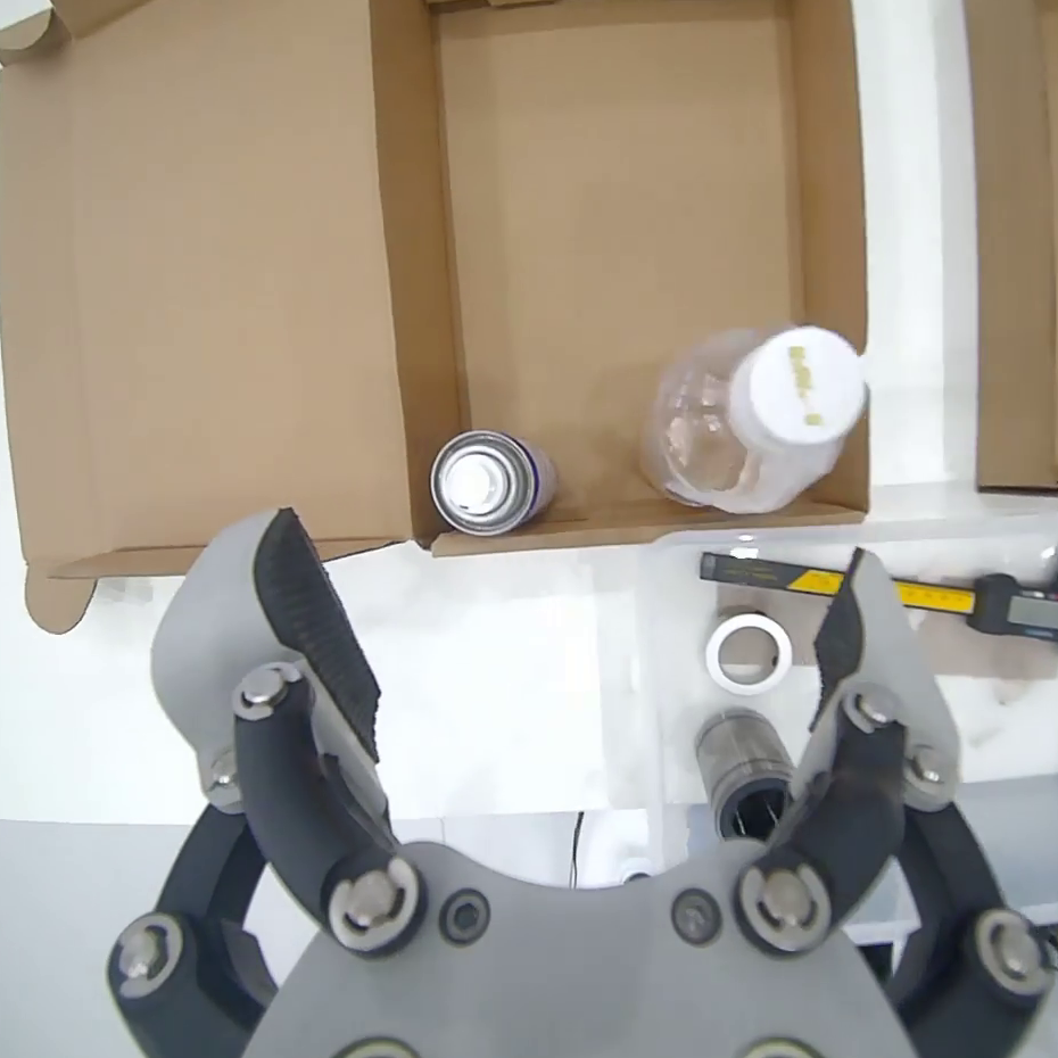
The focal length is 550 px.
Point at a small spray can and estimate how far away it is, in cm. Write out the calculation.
Pixel: (485, 480)
Endpoints: (493, 431), (493, 536)
Span in pixels = 536 - 431 = 105 px
True span ≈ 4.3 cm
Distance from the camera = focal length × true span / span in pixels = 550 × 4.3 / 105 = 22.5 cm
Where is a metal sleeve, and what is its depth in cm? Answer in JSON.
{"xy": [745, 761], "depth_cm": 27.9}
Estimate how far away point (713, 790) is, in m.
0.280
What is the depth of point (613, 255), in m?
0.306
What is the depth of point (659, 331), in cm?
31.0
